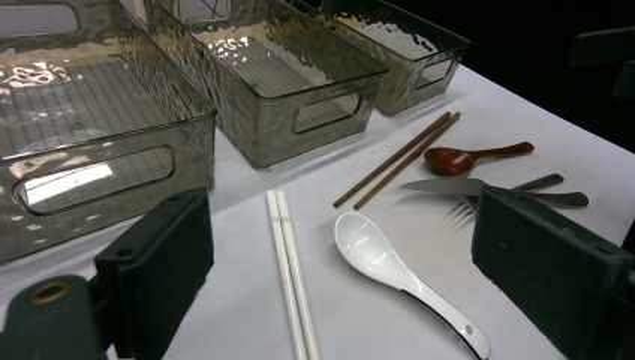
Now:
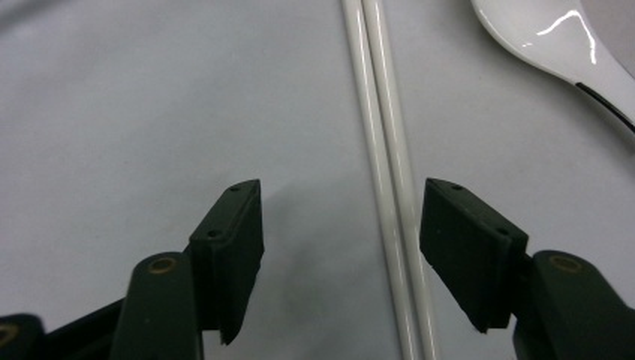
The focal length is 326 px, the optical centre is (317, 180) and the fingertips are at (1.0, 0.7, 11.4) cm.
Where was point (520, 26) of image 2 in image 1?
[364, 258]
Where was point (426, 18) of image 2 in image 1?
[320, 258]
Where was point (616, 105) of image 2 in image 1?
[425, 301]
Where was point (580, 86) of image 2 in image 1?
[403, 291]
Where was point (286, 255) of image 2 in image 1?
out of view
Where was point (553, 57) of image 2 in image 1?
[385, 275]
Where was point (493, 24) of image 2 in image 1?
[349, 258]
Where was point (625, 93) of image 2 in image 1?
[427, 294]
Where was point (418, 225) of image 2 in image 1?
out of view
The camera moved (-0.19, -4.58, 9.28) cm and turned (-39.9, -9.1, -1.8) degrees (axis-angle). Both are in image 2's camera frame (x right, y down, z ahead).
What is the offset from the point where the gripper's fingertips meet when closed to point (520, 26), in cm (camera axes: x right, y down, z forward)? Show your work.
Same point in image 1: (364, 258)
Lens distortion: small
With the camera's turn undone = (364, 258) rotated by (39.9, 9.1, 1.8) degrees = (429, 18)
Parallax in x = 429 - 520 = -91 px
Pixels from centre = 429 - 317 = 112 px
Depth = (focal length × move right - pixels from centre × move ahead) / parallax = (326 × (-0.19) - 112 × 9.28) / (-91) = (-61.94 - 1039.36) / (-91) = -1101.3 / (-91) = 12.1 cm
Right of the camera = (x - centre x) × depth / focal length = (520 - 317) × 12.1 / 326 = 7.5 cm
Down from the camera = (y - centre y) × depth / focal length = (26 - 180) × 12.1 / 326 = -5.7 cm
Offset = (right, down, depth) - fingertips = (7.5, -5.7, 12.1) - (1.0, 0.7, 11.4) = (6.5, -6.4, 0.7) cm
Between the fingers? no
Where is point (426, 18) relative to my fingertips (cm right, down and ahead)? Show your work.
Same point in image 1: (320, 258)
Lens distortion: small
With the camera's turn undone = (320, 258) rotated by (39.9, 9.1, 1.8) degrees = (378, 18)
Parallax in x = 378 - 426 = -48 px
Pixels from centre = 378 - 317 = 61 px
Depth = (focal length × move right - pixels from centre × move ahead) / parallax = (326 × (-0.19) - 61 × 9.28) / (-48) = (-61.94 - 566.08) / (-48) = -628.02 / (-48) = 13.1 cm
Right of the camera = (x - centre x) × depth / focal length = (426 - 317) × 13.1 / 326 = 4.4 cm
Down from the camera = (y - centre y) × depth / focal length = (18 - 180) × 13.1 / 326 = -6.5 cm
Offset = (right, down, depth) - fingertips = (4.4, -6.5, 13.1) - (1.0, 0.7, 11.4) = (3.4, -7.2, 1.7) cm
Between the fingers? no
